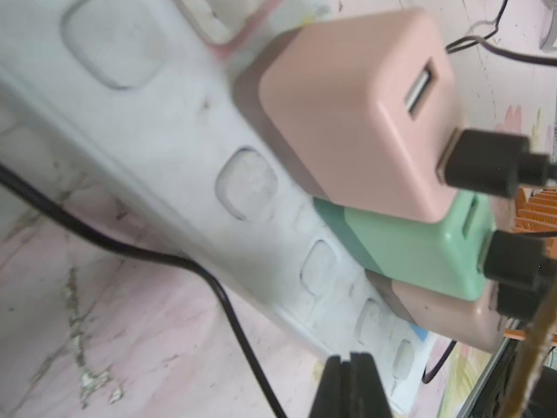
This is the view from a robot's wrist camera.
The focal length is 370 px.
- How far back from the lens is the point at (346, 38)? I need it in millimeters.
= 73
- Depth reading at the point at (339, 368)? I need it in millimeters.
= 90
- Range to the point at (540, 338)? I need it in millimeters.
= 77
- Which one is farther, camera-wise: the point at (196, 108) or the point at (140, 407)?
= point at (140, 407)
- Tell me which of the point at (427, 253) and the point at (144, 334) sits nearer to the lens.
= point at (427, 253)
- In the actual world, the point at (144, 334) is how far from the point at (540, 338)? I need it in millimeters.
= 109
